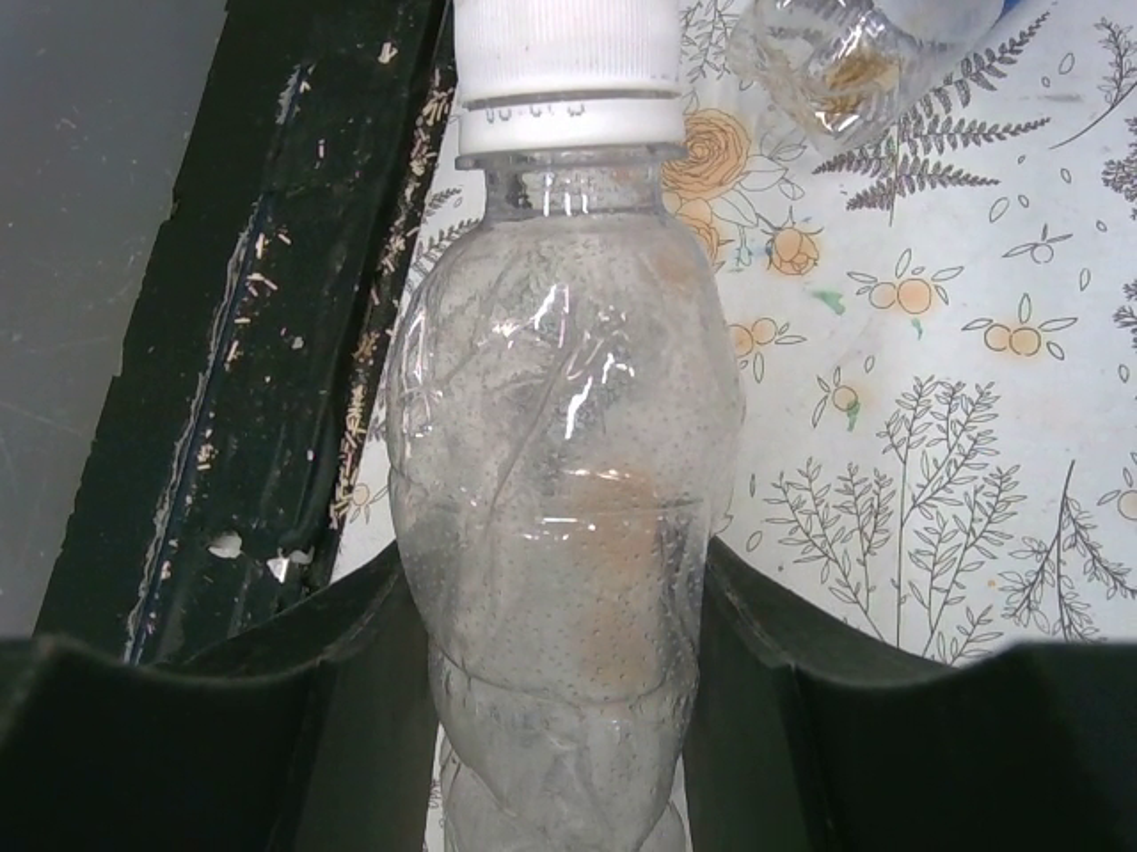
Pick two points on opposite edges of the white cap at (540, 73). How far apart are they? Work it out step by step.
Actual span: about 2.8 cm
Opposite edges: (458, 77), (678, 69)
Span in the image = sqrt((678 - 458)^2 + (77 - 69)^2) = 220 px
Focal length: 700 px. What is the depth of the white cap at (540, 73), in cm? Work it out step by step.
Depth = focal length * actual span / span in the image = 700 * 2.8 / 220 = 8.9 cm
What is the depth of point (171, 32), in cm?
37.5
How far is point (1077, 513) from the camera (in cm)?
20.9
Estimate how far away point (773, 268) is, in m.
0.25
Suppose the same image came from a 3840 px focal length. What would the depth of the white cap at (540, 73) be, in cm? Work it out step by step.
Depth = focal length * actual span / span in the image = 3840 * 2.8 / 220 = 48.9 cm
